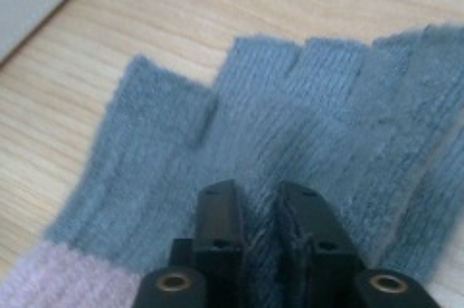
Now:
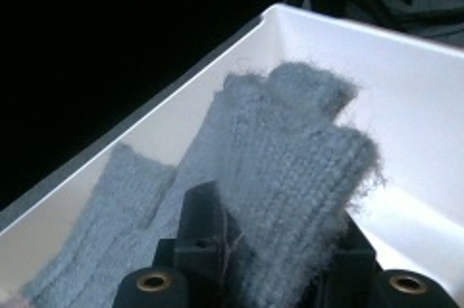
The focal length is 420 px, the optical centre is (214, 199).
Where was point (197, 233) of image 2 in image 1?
on the gripper
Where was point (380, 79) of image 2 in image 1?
out of view
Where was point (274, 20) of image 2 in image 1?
out of view
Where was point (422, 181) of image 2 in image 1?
out of view
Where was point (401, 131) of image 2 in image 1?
out of view
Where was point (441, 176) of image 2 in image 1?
out of view
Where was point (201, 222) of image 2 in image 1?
on the gripper
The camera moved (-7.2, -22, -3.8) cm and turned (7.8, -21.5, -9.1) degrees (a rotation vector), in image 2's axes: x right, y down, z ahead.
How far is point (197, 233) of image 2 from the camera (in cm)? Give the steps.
Match in image 1: it moves with the camera, so can't triangulate
Depth: about 8.2 cm
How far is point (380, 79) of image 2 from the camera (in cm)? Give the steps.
Match in image 1: out of view, so can't triangulate
Depth: about 27.3 cm
